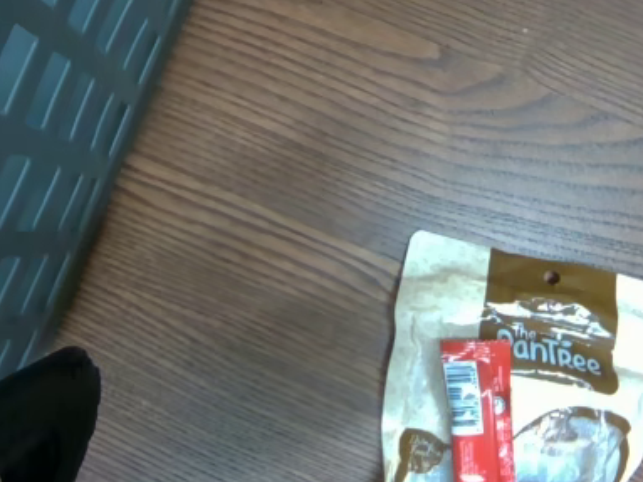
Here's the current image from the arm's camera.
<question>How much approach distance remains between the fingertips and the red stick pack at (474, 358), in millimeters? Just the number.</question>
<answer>127</answer>
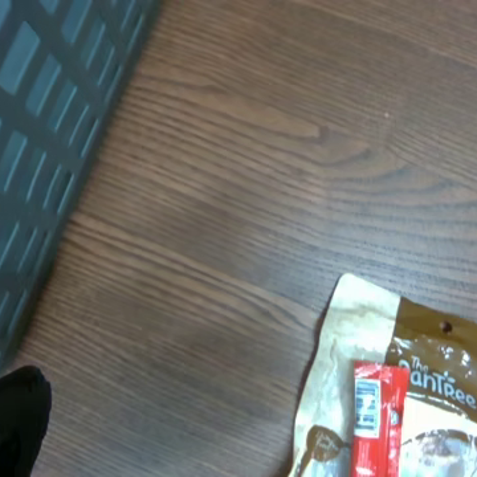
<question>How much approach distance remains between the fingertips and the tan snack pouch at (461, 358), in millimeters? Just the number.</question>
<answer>145</answer>
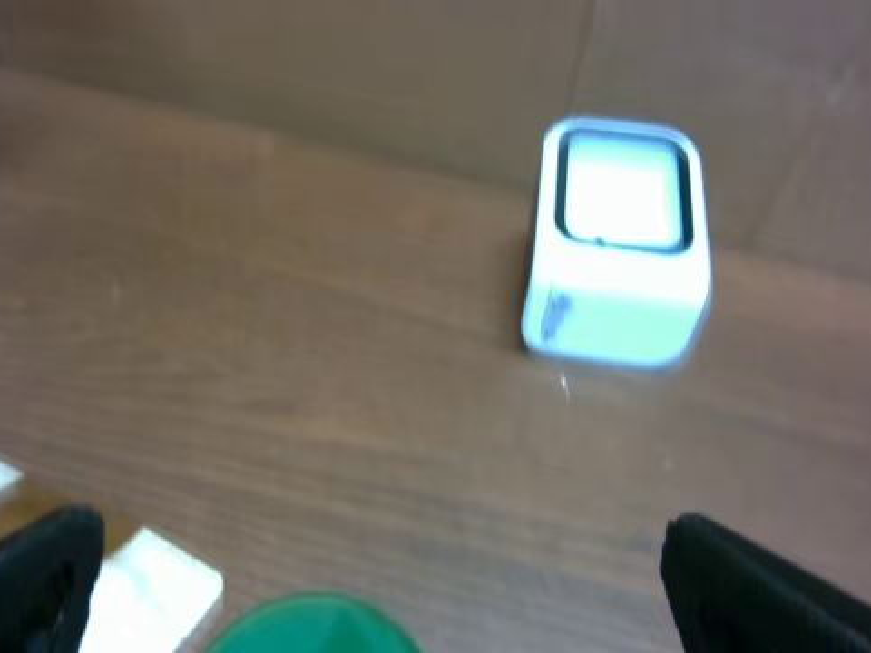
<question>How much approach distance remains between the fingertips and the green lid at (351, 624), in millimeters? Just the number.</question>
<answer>84</answer>
